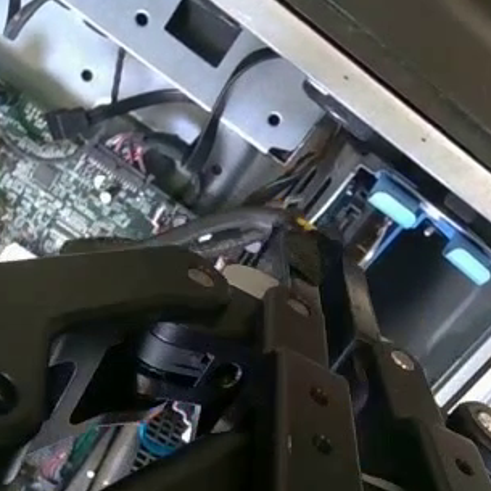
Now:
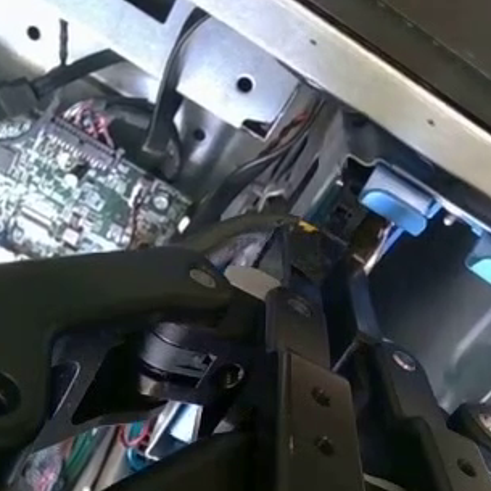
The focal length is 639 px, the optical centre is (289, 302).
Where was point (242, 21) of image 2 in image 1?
[296, 58]
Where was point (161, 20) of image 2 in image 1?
[215, 65]
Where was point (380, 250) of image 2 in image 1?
[377, 247]
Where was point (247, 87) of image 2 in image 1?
[275, 122]
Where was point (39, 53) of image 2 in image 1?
[89, 92]
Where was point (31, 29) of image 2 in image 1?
[85, 72]
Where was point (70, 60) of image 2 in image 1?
[118, 98]
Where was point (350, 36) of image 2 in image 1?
[370, 76]
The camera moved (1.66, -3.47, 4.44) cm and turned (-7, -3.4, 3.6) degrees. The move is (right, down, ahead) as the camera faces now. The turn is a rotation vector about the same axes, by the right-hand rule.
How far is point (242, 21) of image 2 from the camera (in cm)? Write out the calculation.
In image 1: (296, 58)
Lens distortion: small
Corrected for the turn = (296, 58) rotated by (7, 3.4, -3.6) degrees = (317, -38)
Parallax in x = 317 - 242 = 75 px
Pixels from centre = 317 - 289 = 28 px
Depth = (focal length * move right - pixels from centre * move ahead) / parallax = (639 * 1.66 - 28 * 4.44) / 75 = (1060.74 - 124.32) / 75 = 936.42 / 75 = 12.5 cm
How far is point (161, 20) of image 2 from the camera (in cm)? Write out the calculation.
In image 1: (215, 65)
Lens distortion: small
Corrected for the turn = (215, 65) rotated by (7, 3.4, -3.6) degrees = (232, -22)
Parallax in x = 232 - 161 = 71 px
Pixels from centre = 232 - 289 = -57 px
Depth = (focal length * move right - pixels from centre * move ahead) / parallax = (639 * 1.66 - (-57) * 4.44) / 71 = (1060.74 - (-253.08)) / 71 = 1313.82 / 71 = 18.5 cm
